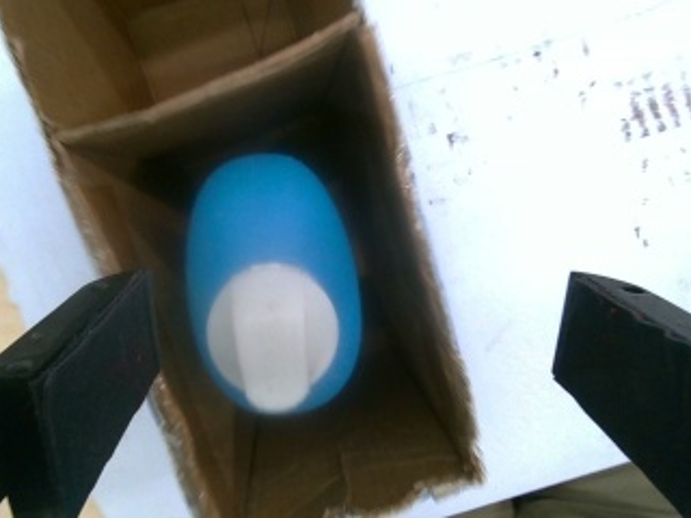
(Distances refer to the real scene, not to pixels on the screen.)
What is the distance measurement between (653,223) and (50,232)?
15.88 inches

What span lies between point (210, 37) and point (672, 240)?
0.338 m

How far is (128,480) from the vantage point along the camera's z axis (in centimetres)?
30.3

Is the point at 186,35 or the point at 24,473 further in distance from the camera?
the point at 186,35

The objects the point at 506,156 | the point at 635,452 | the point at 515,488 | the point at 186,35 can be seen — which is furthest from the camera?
the point at 515,488

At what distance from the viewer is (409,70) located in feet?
1.013

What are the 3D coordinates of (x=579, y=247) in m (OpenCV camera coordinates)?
(0.160, -0.008, 0.335)

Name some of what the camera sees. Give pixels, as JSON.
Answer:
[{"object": "bottle", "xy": [271, 283]}]

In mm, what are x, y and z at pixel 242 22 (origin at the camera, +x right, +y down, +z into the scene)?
(-63, -144, 281)

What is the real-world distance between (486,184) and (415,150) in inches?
2.13

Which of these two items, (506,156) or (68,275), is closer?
(68,275)

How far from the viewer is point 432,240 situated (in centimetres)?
32.1

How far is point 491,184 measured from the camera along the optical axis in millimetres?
323

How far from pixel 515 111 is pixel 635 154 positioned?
0.295 ft

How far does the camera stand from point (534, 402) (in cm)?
34.3

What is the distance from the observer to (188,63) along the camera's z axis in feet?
0.917

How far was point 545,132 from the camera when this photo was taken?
324mm

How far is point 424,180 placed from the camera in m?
0.317
